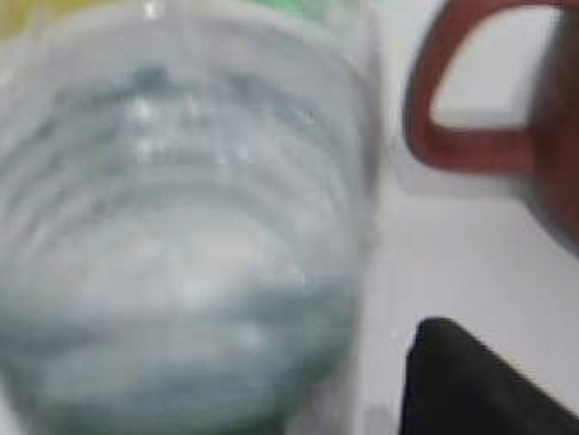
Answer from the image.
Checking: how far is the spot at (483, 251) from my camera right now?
193 mm
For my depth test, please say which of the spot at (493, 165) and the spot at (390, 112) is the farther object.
the spot at (390, 112)
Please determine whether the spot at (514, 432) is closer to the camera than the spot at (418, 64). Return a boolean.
true
